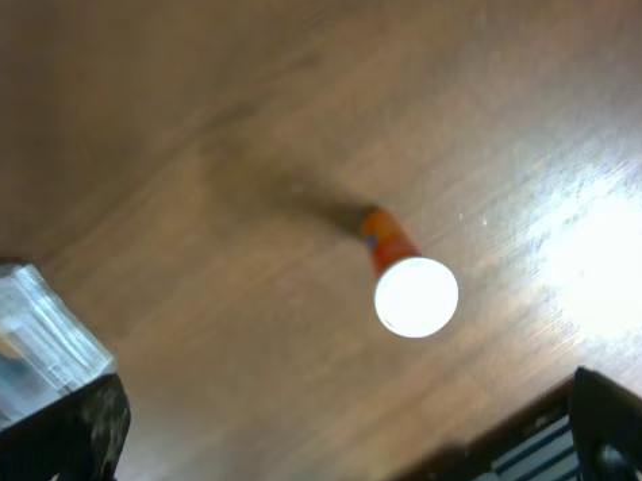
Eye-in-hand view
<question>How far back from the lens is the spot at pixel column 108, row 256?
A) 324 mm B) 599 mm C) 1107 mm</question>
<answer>A</answer>
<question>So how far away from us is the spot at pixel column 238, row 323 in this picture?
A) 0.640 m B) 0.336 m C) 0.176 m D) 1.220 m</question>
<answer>B</answer>
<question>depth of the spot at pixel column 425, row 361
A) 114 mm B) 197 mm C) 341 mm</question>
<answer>C</answer>
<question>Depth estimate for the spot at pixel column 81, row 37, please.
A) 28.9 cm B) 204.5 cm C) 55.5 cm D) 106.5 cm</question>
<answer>A</answer>
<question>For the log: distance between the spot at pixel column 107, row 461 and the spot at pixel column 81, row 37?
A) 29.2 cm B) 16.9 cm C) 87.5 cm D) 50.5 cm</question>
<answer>A</answer>
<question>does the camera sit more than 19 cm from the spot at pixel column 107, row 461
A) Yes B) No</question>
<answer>B</answer>
